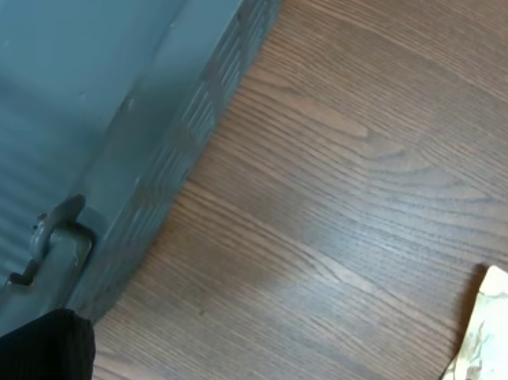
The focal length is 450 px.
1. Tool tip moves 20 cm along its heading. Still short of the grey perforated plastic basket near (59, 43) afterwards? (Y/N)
Y
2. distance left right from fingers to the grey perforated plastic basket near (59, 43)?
Around 21.3 cm left.
